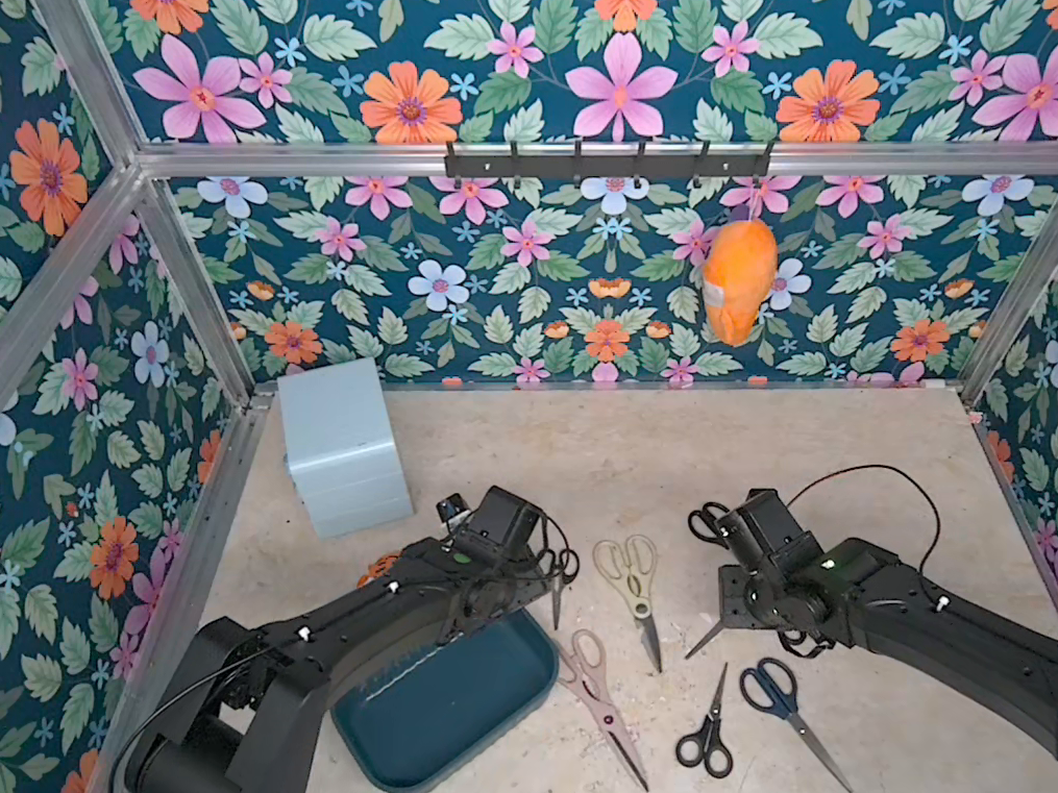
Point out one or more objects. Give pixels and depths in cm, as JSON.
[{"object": "blue handled scissors", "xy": [769, 685], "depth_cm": 90.8}]
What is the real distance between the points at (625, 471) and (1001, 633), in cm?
64.9
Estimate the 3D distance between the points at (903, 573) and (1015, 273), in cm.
71.7
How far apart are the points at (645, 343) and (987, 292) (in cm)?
51.0
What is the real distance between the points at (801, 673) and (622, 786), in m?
0.255
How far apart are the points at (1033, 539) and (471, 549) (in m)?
0.856
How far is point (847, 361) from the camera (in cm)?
123.7
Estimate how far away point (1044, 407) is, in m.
1.086
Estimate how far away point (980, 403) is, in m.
1.247
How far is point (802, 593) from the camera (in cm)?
62.8
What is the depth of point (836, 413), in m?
1.208
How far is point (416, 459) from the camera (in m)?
1.138
